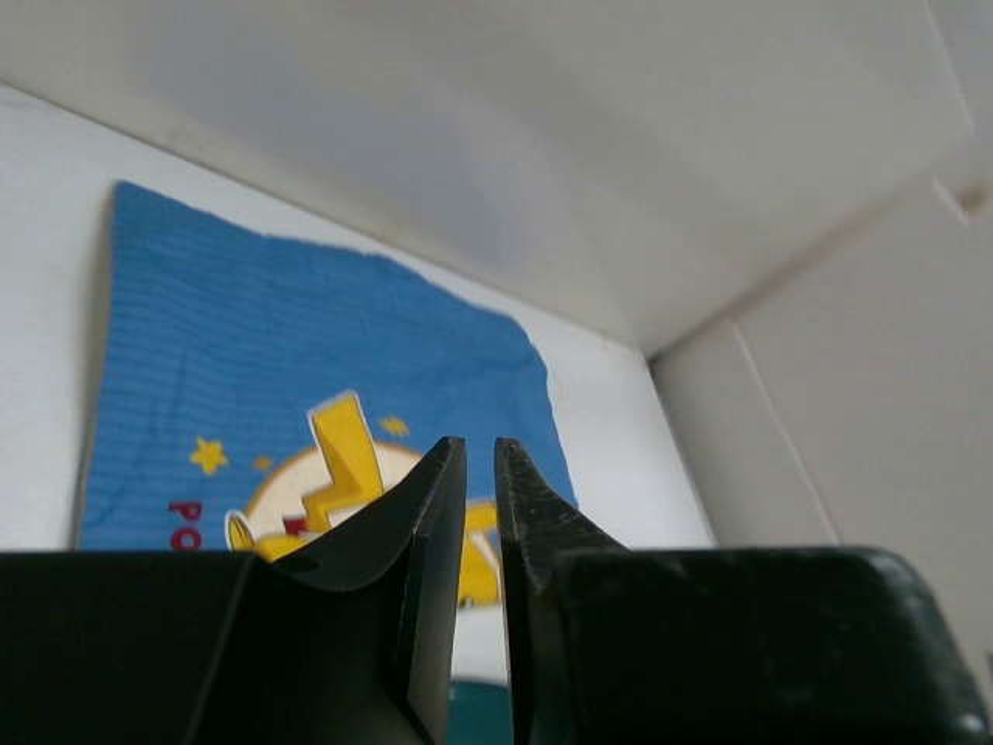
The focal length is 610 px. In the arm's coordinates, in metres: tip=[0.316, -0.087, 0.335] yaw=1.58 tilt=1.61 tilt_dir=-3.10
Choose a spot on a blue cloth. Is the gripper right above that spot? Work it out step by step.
Blue cloth: pixel (242, 326)
Spot straight below the gripper: (126, 712)
Error right in the picture: about -0.021 m, after correcting for the viewing angle (in raw pixels, the point is right of the landing spot)
Error up in the picture: about 0.288 m
Picture right, in the arm's axes = (cos(yaw), sin(yaw)) = (cos(1.58), sin(1.58)) = (-0.009, 1.000)
Picture up, in the arm's axes = (-sin(yaw), cos(yaw)) = (-1.000, -0.009)
Move = error right * picture right + error up * picture up = -0.021 * (-0.009, 1.000) + 0.288 * (-1.000, -0.009) = (-0.288, -0.024) m
New position = tip + move = (0.316, -0.087) + (-0.288, -0.024) = (0.028, -0.111) m
Length of the move = sqrt((-0.288)^2 + (-0.024)^2) = 0.289 m
Lined up (within 0.02 m)? 0.289 >= 0.02, so no
